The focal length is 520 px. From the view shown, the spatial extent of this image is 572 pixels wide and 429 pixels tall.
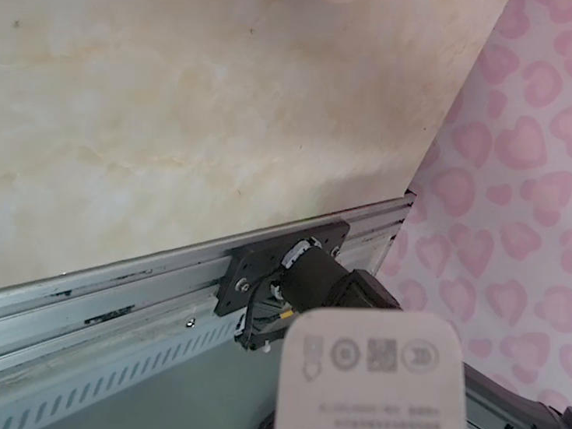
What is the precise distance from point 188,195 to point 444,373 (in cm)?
31.8

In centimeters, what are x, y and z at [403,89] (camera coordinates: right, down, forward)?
(13.0, -12.9, 55.2)

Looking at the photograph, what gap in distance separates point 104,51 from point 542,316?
2.237ft

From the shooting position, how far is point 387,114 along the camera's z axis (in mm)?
557

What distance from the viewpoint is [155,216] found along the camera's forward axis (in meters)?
0.375

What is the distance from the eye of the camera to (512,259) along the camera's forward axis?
741mm

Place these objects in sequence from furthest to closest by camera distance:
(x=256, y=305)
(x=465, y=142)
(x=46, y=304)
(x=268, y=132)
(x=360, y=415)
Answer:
(x=465, y=142)
(x=256, y=305)
(x=268, y=132)
(x=46, y=304)
(x=360, y=415)

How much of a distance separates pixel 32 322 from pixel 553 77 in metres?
0.664

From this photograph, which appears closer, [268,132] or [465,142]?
[268,132]

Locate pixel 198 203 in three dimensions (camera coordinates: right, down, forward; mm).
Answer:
(-62, -9, 401)

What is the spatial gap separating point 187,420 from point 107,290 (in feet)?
0.877

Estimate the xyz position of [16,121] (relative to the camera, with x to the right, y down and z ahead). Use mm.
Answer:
(-122, -41, 263)

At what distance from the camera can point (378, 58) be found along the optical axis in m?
0.476

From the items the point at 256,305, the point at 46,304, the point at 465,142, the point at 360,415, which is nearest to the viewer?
the point at 360,415

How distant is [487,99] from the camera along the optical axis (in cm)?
73.3

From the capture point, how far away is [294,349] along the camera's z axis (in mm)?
90

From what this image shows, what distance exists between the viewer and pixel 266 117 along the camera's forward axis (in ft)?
1.321

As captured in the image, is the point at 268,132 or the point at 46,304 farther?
the point at 268,132

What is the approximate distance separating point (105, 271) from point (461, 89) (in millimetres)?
583

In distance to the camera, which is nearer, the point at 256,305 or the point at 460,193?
the point at 256,305

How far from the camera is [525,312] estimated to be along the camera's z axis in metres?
0.738

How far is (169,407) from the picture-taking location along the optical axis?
1.797 ft

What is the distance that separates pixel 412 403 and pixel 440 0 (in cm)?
49.5
